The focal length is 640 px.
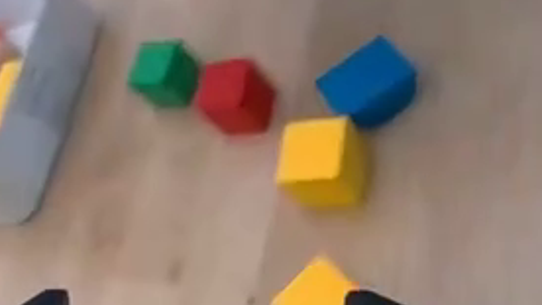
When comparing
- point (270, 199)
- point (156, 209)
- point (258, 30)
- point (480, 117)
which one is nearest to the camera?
point (480, 117)

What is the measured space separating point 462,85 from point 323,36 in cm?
8.5

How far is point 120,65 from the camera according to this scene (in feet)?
1.443

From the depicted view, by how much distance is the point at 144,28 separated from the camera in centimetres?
44.6

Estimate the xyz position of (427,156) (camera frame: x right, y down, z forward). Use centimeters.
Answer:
(6.8, 0.3, 30.7)

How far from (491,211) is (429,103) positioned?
62 millimetres

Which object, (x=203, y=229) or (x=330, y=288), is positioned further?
(x=203, y=229)

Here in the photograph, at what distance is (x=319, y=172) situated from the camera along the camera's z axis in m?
0.292

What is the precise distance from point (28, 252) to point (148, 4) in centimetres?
19.4

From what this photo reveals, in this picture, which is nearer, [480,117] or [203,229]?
[480,117]

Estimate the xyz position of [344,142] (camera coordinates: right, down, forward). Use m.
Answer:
(0.031, -0.004, 0.295)

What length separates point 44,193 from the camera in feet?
1.361

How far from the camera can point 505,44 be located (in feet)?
1.040

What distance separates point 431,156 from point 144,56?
0.177m

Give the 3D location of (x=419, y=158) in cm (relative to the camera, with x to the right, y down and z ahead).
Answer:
(6.5, 0.4, 30.8)

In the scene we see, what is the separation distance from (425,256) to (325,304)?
5.2 centimetres

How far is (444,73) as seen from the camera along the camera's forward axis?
323 mm

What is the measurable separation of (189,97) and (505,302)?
20.7cm

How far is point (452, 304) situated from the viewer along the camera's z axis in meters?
0.270

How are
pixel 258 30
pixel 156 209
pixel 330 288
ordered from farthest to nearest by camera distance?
pixel 258 30, pixel 156 209, pixel 330 288

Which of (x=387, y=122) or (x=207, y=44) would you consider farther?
(x=207, y=44)

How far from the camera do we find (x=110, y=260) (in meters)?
0.360

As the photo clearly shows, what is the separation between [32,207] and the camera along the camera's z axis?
403mm
